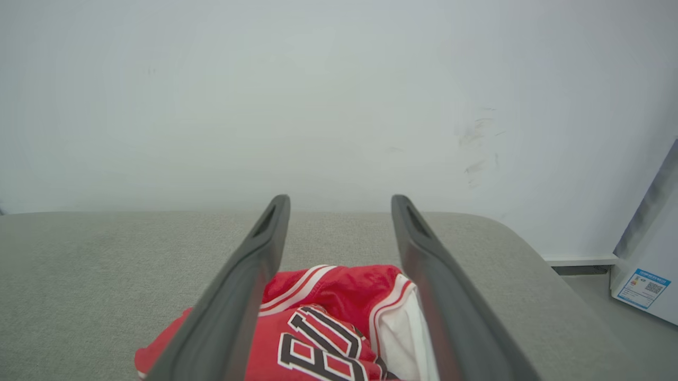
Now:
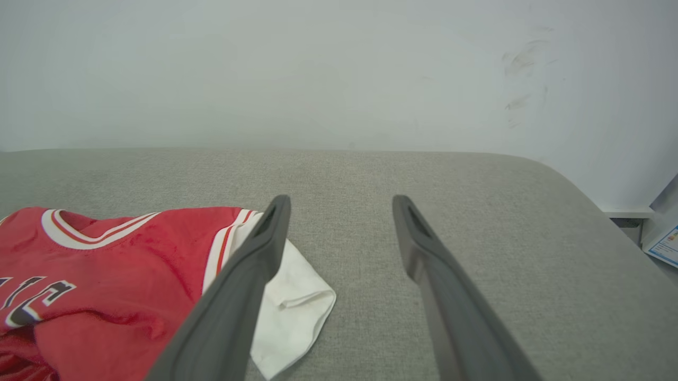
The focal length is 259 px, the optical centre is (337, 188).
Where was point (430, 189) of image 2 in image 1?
[395, 247]
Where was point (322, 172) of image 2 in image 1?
[304, 234]
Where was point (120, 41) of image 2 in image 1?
[134, 119]
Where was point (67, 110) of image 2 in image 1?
[75, 175]
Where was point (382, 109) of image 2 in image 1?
[359, 174]
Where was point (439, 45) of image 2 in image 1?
[403, 124]
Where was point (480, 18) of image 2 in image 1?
[434, 103]
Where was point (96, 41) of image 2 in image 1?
[113, 119]
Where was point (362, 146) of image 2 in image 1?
[343, 206]
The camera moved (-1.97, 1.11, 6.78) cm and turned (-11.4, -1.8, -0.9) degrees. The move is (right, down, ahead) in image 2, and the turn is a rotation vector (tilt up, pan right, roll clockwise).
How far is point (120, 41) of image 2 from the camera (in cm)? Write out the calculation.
In image 1: (134, 119)
Lens distortion: too large to triangulate
Depth ≈ 50.1 cm
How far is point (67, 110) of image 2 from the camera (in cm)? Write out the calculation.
In image 1: (75, 175)
Lens distortion: too large to triangulate
Depth ≈ 59.9 cm
